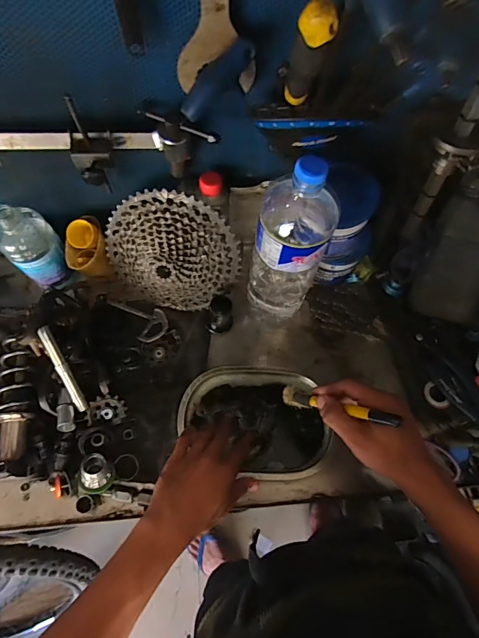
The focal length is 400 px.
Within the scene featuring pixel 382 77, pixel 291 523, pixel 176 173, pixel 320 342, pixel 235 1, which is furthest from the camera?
pixel 291 523

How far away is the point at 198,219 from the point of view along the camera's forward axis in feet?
1.752

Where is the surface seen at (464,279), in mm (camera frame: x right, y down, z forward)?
(304, -53, 534)

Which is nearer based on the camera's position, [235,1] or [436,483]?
[235,1]

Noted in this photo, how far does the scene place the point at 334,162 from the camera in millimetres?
537

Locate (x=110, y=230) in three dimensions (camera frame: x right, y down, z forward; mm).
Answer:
(-185, -126, 566)

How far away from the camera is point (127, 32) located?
0.351 metres

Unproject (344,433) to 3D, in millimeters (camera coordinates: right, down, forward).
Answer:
(115, 125, 433)

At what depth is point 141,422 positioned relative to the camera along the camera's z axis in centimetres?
57.3

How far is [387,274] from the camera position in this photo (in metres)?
0.620

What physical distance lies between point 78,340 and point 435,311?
20.71 inches

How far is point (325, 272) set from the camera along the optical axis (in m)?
0.623

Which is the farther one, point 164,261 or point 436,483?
point 164,261

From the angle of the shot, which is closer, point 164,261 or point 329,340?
point 164,261

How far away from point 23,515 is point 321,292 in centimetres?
54.0

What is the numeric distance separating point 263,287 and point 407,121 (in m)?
0.300

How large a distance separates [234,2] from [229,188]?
0.766ft

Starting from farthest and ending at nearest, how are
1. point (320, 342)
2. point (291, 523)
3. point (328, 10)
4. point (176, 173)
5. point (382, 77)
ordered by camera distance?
point (291, 523), point (320, 342), point (176, 173), point (382, 77), point (328, 10)

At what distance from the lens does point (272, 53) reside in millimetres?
402

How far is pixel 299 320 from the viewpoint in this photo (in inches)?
25.65

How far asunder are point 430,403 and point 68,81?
1.945 ft

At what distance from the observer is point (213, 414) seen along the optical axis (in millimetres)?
582

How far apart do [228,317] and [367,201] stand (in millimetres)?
262
